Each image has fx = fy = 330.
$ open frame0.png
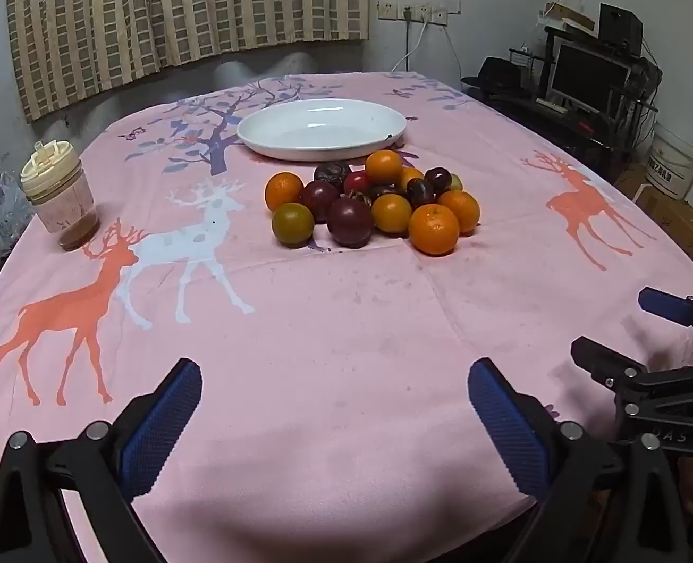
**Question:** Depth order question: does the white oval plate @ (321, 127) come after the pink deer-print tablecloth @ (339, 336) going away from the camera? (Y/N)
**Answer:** Y.

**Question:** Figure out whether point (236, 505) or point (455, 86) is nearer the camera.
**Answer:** Going with point (236, 505).

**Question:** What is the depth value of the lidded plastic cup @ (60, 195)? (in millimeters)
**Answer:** It's roughly 250 millimeters from the lens.

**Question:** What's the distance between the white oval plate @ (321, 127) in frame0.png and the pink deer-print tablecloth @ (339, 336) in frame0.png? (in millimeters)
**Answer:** I get 406 millimeters.

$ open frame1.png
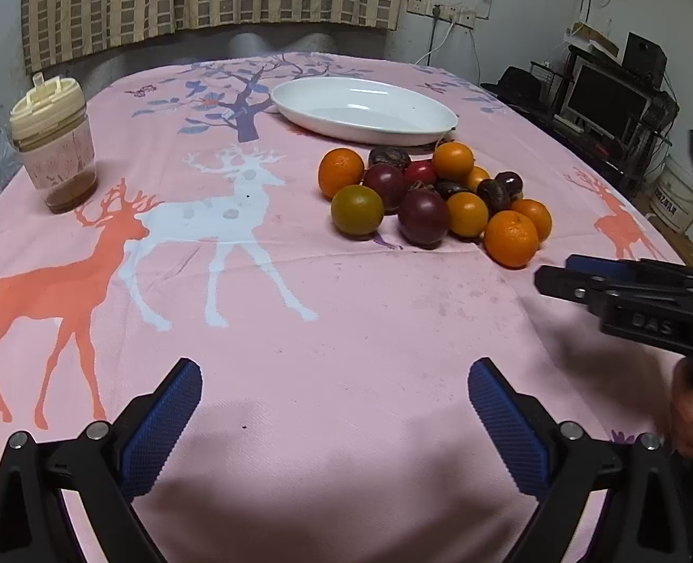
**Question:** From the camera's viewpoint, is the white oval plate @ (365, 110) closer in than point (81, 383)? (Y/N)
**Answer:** N.

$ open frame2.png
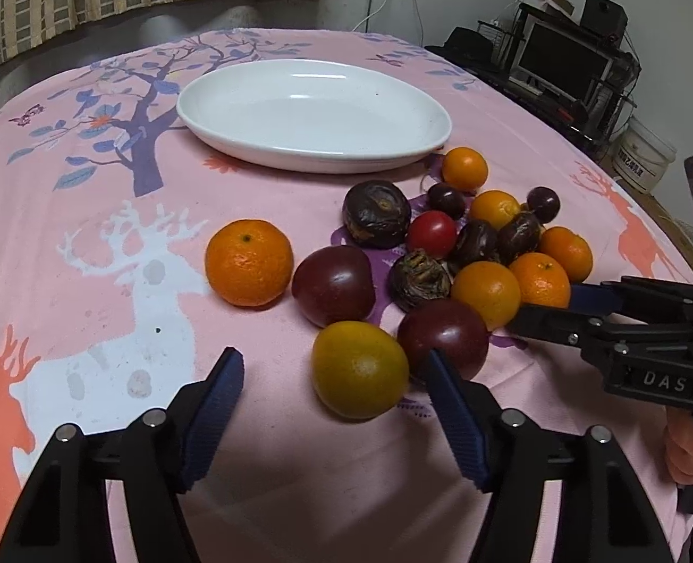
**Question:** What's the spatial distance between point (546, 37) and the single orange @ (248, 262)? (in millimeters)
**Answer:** Approximately 1695 millimeters.

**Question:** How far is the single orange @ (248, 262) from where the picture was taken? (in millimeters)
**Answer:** About 141 millimeters from the camera.

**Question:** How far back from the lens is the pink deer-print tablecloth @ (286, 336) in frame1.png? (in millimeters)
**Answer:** It's about 178 millimeters away.

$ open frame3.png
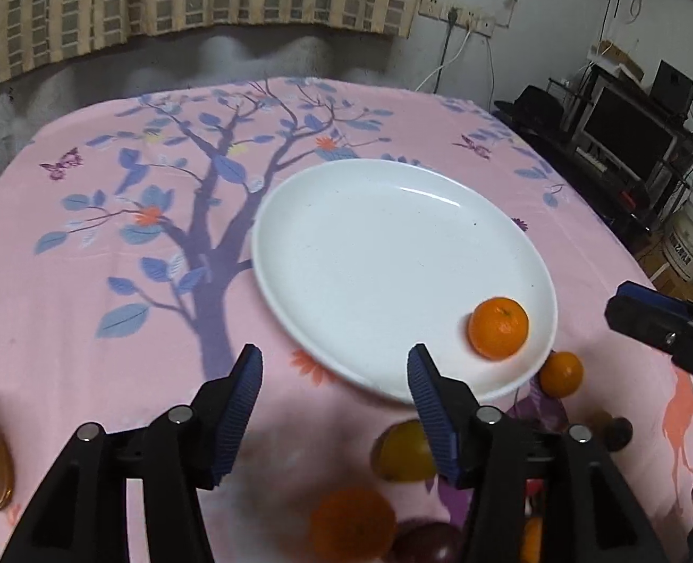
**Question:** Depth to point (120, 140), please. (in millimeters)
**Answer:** Close to 324 millimeters.

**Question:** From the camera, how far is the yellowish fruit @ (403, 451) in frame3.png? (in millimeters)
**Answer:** Somewhere near 153 millimeters.

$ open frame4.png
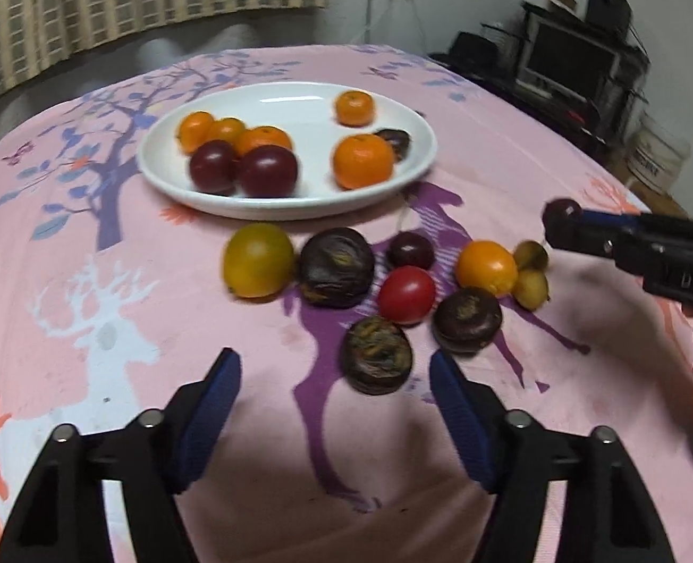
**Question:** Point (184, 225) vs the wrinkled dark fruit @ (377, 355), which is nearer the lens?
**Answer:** Should be the wrinkled dark fruit @ (377, 355).

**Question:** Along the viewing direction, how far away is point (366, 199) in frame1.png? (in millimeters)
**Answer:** 227 millimeters or so.

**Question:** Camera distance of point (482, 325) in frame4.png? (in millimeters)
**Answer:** The camera is 146 millimeters from point (482, 325) in frame4.png.

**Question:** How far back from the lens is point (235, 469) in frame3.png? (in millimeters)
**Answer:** Looks like 155 millimeters.

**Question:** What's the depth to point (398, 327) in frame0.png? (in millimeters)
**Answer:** 227 millimeters or so.

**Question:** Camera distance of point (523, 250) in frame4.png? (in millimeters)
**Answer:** Its depth is about 195 millimeters.

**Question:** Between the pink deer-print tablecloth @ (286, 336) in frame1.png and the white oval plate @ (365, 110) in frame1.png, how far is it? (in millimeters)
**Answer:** approx 397 millimeters

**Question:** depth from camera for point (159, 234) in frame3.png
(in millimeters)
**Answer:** 250 millimeters from the camera.

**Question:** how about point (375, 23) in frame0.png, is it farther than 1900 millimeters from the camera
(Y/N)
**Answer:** N.

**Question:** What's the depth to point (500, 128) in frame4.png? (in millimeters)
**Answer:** The camera is 359 millimeters from point (500, 128) in frame4.png.

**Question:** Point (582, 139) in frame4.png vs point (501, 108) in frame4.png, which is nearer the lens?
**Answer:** Looks like point (501, 108) in frame4.png.

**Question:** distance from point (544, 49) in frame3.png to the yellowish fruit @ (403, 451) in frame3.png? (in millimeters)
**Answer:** My estimate is 1604 millimeters.

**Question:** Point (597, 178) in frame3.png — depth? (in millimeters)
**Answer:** Roughly 820 millimeters from the viewpoint.

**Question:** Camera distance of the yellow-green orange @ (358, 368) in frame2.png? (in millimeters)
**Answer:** The yellow-green orange @ (358, 368) in frame2.png sits about 116 millimeters away.

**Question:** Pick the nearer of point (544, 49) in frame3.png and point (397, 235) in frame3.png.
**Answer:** Point (397, 235) in frame3.png.

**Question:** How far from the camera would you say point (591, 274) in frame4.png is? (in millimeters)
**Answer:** Depth: 209 millimeters.

